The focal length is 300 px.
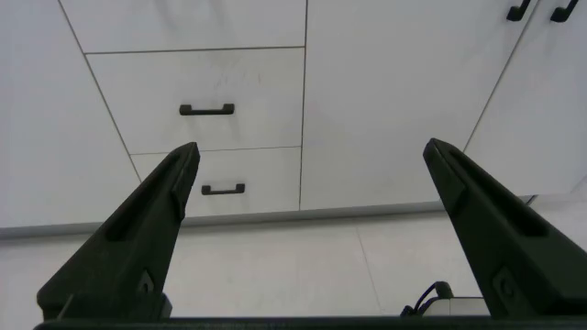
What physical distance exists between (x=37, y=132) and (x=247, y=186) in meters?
0.43

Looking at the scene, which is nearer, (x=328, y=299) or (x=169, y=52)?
(x=169, y=52)

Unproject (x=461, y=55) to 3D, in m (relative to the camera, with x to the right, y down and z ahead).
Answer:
(0.318, -0.213, 0.553)

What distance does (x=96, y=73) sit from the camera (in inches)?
20.34

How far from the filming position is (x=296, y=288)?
74.8 cm

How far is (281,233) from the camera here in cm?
86.3

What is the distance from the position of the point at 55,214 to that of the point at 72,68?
0.40 meters

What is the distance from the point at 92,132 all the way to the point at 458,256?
0.93 metres

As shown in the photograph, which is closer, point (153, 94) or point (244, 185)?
point (153, 94)

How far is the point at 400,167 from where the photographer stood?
0.73 metres

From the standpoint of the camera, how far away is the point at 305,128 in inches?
24.69

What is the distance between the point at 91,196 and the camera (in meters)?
0.69

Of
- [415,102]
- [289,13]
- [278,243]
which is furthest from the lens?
[278,243]

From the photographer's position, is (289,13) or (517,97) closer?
(289,13)

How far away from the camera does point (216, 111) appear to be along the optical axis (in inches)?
22.05

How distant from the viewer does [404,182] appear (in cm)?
76.6

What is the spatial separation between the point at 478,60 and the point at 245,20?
0.44 m

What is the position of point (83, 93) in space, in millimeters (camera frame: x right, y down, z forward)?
(-378, -138, 537)

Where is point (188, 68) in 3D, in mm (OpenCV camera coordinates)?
(-182, -177, 522)

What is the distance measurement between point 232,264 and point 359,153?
43.8 centimetres

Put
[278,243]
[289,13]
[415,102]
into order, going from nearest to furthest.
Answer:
[289,13], [415,102], [278,243]

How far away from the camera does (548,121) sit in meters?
0.68

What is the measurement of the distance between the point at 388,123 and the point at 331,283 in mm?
422
